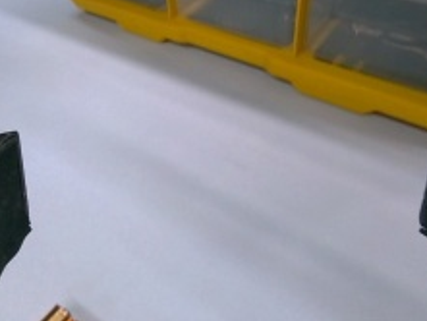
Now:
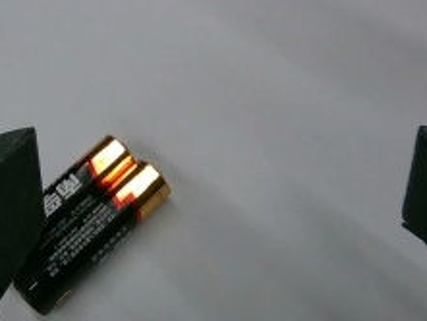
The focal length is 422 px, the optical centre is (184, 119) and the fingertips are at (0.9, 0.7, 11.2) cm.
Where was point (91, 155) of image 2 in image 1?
out of view
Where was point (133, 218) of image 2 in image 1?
out of view
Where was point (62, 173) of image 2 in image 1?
out of view
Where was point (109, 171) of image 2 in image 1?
out of view
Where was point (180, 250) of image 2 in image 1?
out of view
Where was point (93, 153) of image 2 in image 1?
[46, 319]
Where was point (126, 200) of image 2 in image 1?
out of view
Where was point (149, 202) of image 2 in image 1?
out of view
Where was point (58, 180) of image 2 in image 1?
out of view
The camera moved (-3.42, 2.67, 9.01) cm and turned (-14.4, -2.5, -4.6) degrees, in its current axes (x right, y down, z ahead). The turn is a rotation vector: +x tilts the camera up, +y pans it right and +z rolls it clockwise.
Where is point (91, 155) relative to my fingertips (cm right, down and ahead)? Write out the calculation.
In image 1: out of view, so can't triangulate
Depth ≈ 13.0 cm
Right of the camera = (x − centre x) × depth ÷ focal length = (91 − 184) × 13.0 ÷ 422 = -2.9 cm
Down from the camera = (y − centre y) × depth ÷ focal length = (155 − 119) × 13.0 ÷ 422 = 1.1 cm
Offset = (right, down, depth) − fingertips = (-2.9, 1.1, 13.0) − (0.9, 0.7, 11.2) = (-3.8, 0.4, 1.8) cm
Between the fingers? no
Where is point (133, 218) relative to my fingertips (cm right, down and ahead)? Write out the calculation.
In image 1: out of view, so can't triangulate
Depth ≈ 12.3 cm
Right of the camera = (x − centre x) × depth ÷ focal length = (133 − 184) × 12.3 ÷ 422 = -1.5 cm
Down from the camera = (y − centre y) × depth ÷ focal length = (218 − 119) × 12.3 ÷ 422 = 2.9 cm
Offset = (right, down, depth) − fingertips = (-1.5, 2.9, 12.3) − (0.9, 0.7, 11.2) = (-2.4, 2.2, 1.1) cm
Between the fingers? no
